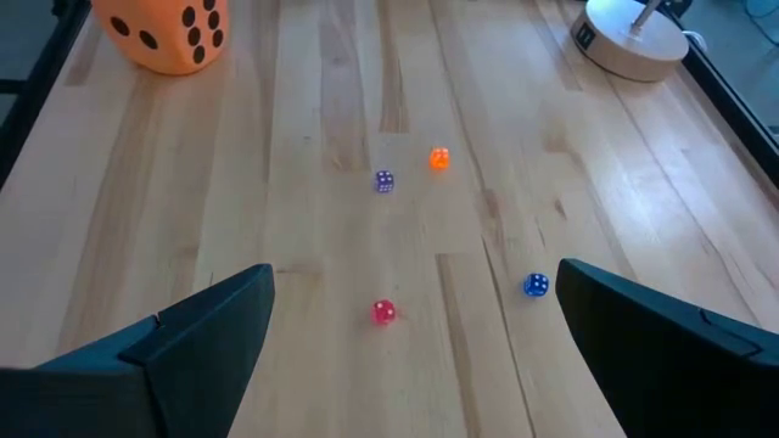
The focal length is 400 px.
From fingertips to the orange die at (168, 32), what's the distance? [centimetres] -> Something like 34.5cm.
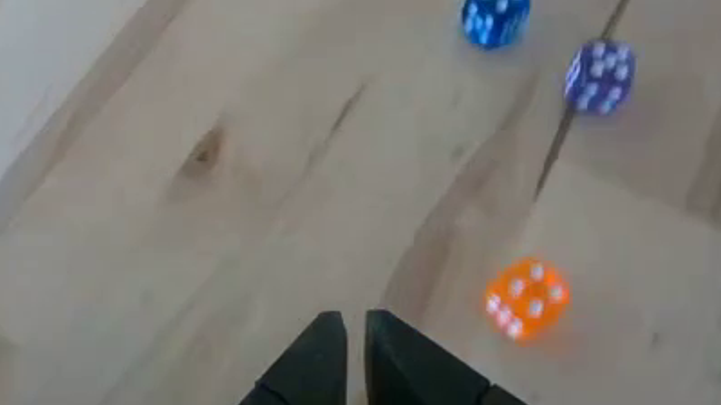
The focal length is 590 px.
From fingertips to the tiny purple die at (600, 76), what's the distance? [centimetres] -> Something like 9.7cm.
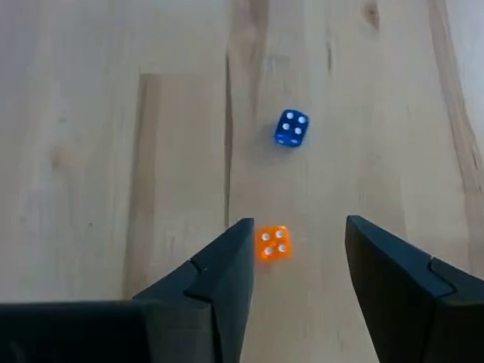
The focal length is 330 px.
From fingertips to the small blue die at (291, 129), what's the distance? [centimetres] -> Something like 6.1cm.
